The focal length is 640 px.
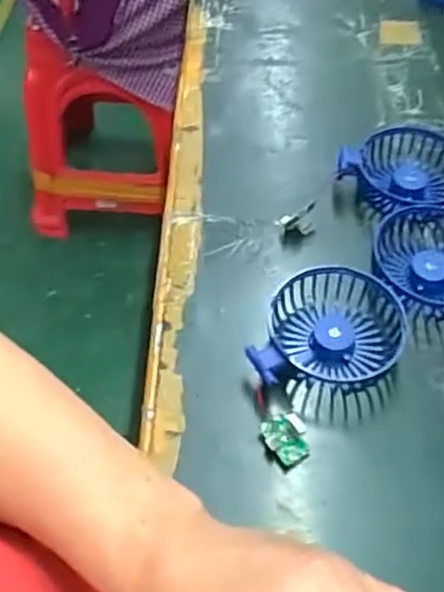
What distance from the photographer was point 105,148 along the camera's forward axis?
5.079 ft

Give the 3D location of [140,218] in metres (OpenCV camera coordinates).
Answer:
(-0.172, -0.163, 1.335)

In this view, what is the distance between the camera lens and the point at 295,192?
516 mm

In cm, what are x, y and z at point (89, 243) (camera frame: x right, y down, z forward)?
(-29.1, -11.6, 140.0)

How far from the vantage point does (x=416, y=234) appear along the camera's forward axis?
48.3 centimetres

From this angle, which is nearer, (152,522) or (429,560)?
(152,522)

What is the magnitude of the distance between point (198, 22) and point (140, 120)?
900 mm

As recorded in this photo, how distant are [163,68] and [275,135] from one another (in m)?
0.606

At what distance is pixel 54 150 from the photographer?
1.238 metres

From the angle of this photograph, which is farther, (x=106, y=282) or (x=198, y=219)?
(x=106, y=282)

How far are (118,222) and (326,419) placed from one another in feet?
3.311

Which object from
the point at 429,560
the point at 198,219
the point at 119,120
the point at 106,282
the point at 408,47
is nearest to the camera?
the point at 429,560

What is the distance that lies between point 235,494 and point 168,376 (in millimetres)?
86

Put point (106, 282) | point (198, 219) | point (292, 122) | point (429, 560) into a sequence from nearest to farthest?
point (429, 560)
point (198, 219)
point (292, 122)
point (106, 282)

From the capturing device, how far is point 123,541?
285 millimetres

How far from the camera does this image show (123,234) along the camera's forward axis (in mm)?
1363

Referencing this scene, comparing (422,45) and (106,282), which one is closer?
(422,45)

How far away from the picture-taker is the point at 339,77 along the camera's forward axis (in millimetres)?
594

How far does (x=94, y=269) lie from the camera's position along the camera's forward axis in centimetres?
137.4

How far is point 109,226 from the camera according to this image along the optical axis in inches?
53.98

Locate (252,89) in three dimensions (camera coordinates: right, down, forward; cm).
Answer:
(2.9, -19.6, 59.3)

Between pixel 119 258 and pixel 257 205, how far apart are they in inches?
34.66

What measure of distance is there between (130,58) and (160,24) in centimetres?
8.0
